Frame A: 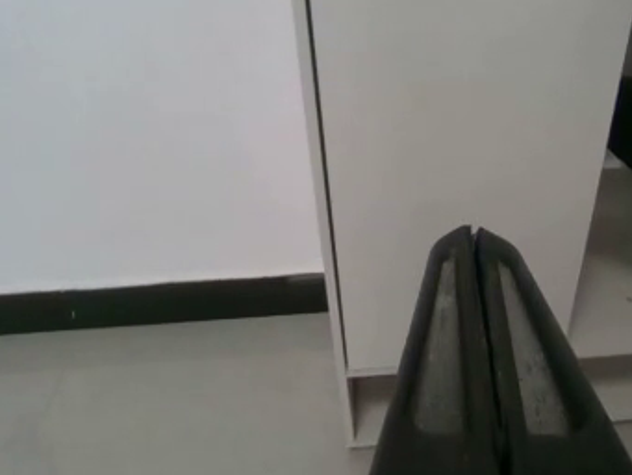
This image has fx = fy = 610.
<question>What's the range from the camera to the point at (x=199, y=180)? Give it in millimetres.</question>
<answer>878</answer>
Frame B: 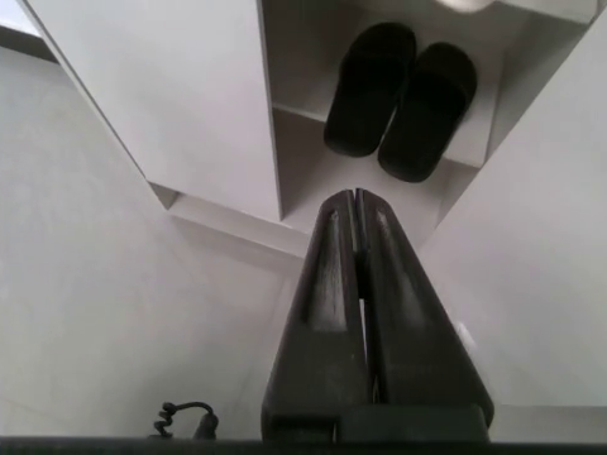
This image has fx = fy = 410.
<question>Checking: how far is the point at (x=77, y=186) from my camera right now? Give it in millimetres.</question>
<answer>978</answer>
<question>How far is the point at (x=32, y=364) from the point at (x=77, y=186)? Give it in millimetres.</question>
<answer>396</answer>
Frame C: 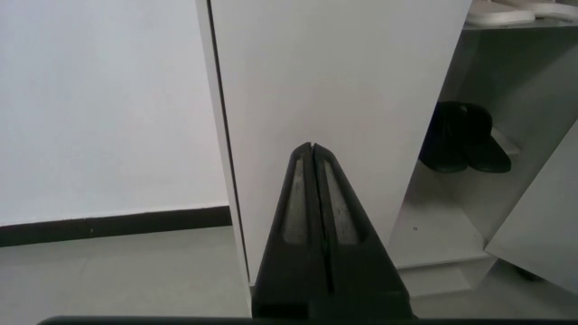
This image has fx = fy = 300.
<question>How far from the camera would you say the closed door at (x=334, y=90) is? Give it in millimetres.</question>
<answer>316</answer>
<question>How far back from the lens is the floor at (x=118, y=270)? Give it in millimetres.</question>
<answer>731</answer>
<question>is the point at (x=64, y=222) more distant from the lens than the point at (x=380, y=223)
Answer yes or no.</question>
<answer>yes</answer>
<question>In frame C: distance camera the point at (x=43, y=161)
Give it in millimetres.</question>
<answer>648</answer>
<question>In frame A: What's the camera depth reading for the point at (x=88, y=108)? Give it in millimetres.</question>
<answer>827</answer>
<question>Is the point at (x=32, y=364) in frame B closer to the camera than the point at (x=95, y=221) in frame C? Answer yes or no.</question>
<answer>no</answer>
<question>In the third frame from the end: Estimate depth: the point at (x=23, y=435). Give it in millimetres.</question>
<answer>880</answer>
